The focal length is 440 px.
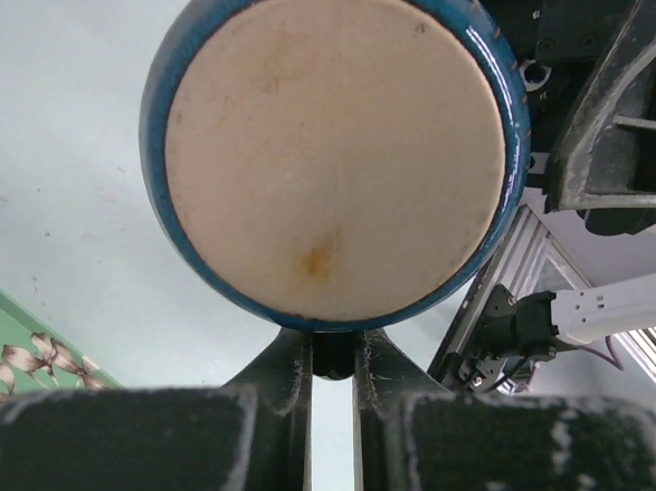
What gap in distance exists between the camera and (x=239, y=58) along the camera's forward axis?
0.262 feet

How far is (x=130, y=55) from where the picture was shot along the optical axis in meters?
0.552

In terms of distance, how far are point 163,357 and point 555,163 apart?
0.438 m

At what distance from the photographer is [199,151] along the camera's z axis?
86 millimetres

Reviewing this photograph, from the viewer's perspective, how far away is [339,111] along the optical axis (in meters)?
0.083

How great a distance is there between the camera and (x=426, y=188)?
88 mm

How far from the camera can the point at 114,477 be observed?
0.031 metres

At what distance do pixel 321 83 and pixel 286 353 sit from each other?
0.186 ft

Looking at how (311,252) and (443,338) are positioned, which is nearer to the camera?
(311,252)

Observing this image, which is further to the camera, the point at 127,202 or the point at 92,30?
the point at 92,30

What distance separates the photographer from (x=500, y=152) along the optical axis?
3.37 inches

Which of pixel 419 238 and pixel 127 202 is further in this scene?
pixel 127 202

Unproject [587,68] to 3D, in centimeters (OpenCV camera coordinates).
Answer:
(10.3, -7.0, 17.0)

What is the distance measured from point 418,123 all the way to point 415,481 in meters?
0.068

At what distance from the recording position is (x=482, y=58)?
8.0cm

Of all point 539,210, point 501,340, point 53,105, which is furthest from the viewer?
point 539,210

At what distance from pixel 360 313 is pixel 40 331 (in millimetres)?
423

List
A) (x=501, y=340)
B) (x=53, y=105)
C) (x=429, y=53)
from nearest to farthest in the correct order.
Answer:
(x=429, y=53) → (x=53, y=105) → (x=501, y=340)

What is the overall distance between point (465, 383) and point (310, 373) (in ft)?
2.004

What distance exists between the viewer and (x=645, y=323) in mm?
477

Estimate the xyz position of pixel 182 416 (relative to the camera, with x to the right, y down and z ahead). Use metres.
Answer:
(-0.011, 0.013, 0.034)

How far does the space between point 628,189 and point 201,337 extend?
43.1 cm

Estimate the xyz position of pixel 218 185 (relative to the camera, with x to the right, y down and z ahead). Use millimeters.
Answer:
(-22, -12, 89)
